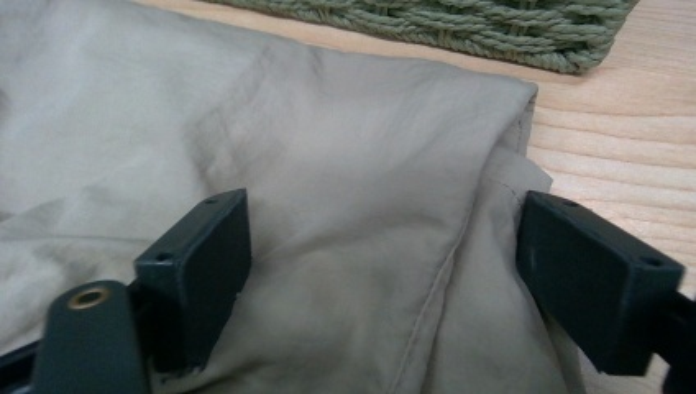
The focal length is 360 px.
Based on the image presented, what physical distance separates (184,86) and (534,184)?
106mm

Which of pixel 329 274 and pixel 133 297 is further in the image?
pixel 329 274

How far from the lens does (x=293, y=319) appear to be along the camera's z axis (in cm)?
7.5

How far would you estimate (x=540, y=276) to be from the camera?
7.9 centimetres

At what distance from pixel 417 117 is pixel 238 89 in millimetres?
55

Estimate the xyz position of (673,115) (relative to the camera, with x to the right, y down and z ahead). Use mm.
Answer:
(115, -29, 125)

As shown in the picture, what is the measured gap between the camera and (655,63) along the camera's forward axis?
13.8 cm

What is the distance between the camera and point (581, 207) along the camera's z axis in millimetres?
78

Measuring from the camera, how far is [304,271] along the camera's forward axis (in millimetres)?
82

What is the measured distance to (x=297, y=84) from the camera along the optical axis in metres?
0.116

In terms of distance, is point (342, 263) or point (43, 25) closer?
point (342, 263)

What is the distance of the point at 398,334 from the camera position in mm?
73

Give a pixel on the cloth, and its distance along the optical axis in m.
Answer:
[353,164], 0.095 m

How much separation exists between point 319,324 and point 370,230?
2.4 cm

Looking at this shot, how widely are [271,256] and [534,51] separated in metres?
0.122

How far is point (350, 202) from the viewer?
8.9 centimetres

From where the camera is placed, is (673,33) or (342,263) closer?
(342,263)

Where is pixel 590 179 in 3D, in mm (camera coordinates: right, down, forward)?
(78, -5, 115)
